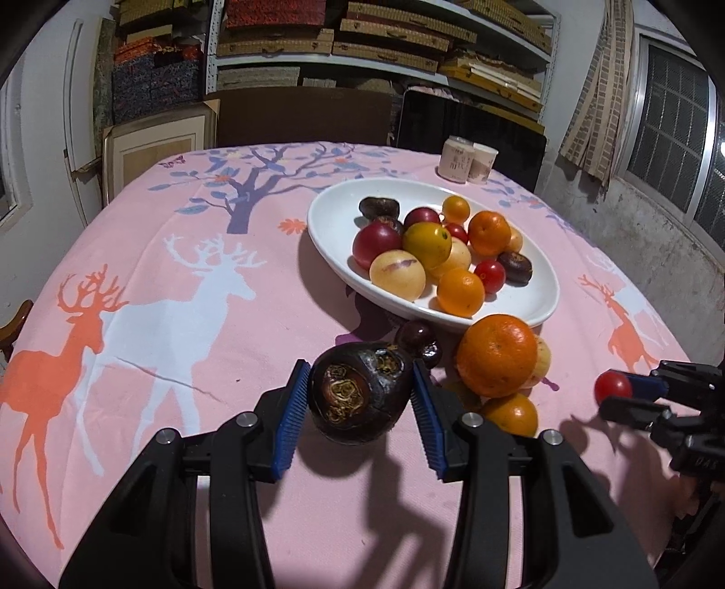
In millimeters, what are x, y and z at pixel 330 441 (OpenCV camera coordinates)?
(-15, 76, 133)

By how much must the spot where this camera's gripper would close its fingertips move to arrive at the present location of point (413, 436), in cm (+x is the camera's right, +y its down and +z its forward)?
(3.1, 4.3, 1.1)

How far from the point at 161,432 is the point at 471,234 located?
0.28 m

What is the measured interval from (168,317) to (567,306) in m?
0.39

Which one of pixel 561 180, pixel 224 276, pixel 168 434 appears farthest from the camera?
pixel 561 180

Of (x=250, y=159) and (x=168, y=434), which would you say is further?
(x=250, y=159)

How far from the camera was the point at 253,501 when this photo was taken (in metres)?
0.05

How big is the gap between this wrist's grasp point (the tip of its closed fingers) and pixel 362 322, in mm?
71

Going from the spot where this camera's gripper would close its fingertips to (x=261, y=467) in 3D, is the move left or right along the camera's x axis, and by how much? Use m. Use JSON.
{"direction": "left", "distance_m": 0.026}

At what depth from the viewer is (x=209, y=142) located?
981 millimetres

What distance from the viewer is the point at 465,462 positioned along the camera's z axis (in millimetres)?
62

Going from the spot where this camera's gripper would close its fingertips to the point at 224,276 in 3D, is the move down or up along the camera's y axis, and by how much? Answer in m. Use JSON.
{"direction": "up", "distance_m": 0.053}

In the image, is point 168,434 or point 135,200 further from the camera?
point 135,200

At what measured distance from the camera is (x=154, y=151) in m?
0.90

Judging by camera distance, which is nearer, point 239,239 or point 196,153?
point 239,239

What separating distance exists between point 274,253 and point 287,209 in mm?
86

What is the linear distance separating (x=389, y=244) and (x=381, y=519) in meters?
0.18

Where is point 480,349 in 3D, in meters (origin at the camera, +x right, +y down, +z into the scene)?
(0.060, 0.025, 0.126)

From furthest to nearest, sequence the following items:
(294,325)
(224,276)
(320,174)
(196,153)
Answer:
1. (196,153)
2. (320,174)
3. (224,276)
4. (294,325)

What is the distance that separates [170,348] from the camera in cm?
15.1

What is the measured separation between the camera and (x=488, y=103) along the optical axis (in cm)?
119.3

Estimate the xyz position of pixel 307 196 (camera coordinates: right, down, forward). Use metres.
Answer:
(-0.064, -0.129, 0.334)

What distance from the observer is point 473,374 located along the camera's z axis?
126mm

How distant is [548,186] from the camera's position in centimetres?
140.8

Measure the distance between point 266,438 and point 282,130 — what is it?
4.410 ft

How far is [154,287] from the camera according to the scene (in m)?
0.18

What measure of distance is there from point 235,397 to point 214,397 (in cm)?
1.3
